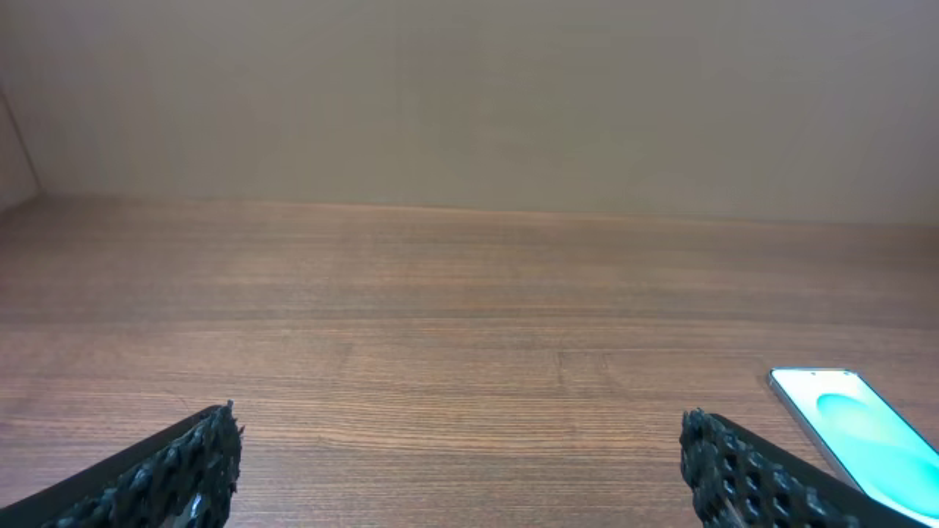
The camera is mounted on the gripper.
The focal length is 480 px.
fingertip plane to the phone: 15.5 cm
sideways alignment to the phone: Right: 26.8 cm
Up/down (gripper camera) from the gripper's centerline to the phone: Down
